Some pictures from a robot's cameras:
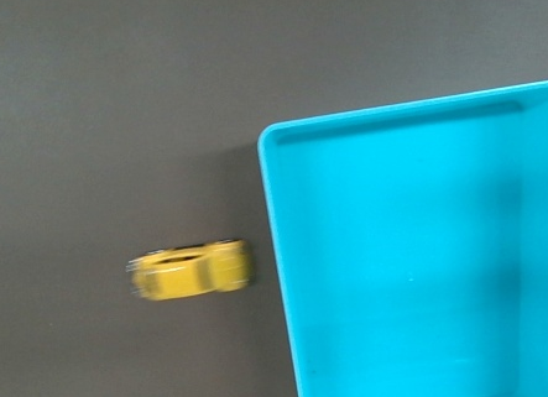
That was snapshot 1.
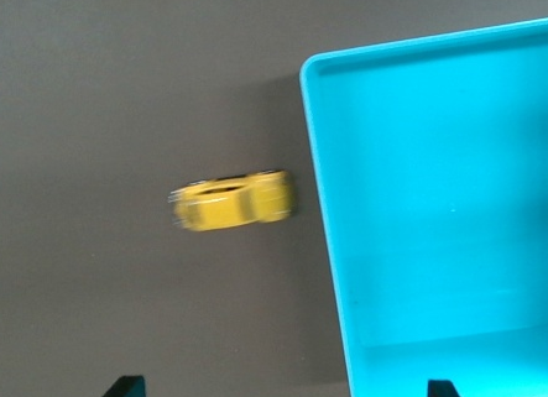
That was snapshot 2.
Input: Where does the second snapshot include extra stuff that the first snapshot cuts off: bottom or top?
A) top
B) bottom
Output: B)
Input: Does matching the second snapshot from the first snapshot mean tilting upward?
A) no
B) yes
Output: A)
